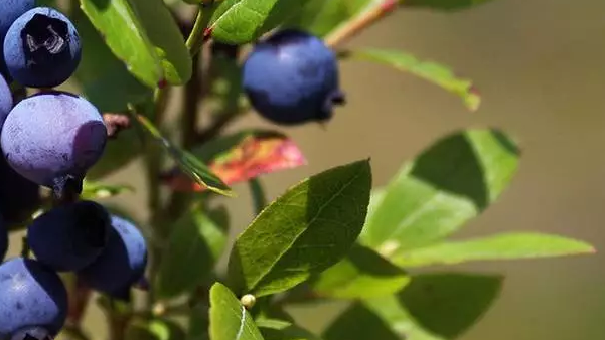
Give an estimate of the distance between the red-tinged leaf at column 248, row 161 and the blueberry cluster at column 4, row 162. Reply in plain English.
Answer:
I get 0.030m.
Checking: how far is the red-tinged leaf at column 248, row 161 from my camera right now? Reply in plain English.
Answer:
Depth: 0.168m.
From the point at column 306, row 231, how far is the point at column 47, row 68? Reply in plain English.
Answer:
It comes to 0.029m.
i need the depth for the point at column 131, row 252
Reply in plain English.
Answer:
It's roughly 0.153m from the lens.
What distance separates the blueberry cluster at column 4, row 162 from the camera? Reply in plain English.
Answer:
Approximately 0.151m.
